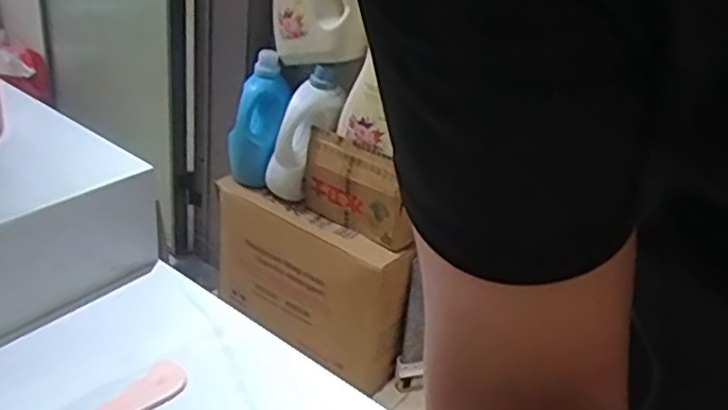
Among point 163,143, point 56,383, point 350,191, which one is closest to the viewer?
point 56,383

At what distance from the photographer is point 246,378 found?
1.844 ft

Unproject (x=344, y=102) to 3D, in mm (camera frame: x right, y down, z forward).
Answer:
(-42, -218, 1489)

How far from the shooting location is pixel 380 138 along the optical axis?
142.5cm

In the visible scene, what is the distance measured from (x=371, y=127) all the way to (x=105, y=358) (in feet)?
3.190

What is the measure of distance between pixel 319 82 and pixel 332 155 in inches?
7.36

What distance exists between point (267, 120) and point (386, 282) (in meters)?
0.497

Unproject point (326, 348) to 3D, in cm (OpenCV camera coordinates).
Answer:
(-8.6, 32.8, 159.5)

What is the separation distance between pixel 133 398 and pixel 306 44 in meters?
1.105

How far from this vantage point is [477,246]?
278 mm

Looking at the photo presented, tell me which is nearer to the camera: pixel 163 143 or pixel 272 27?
pixel 272 27

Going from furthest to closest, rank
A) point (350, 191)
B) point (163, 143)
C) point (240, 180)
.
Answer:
point (163, 143) > point (240, 180) > point (350, 191)

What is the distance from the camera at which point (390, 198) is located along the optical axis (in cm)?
137.7

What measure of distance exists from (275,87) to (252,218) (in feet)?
1.021

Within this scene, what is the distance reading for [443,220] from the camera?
0.285 m

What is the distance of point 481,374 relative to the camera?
29.8cm

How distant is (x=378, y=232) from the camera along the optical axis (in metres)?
1.459

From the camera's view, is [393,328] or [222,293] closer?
[393,328]

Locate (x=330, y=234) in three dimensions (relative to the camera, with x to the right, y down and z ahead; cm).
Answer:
(-7.3, 6.4, 153.2)

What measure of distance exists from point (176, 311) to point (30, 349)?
0.379 ft

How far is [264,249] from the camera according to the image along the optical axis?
62.13 inches

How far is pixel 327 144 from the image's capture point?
1457 millimetres

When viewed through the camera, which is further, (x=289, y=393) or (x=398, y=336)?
(x=398, y=336)
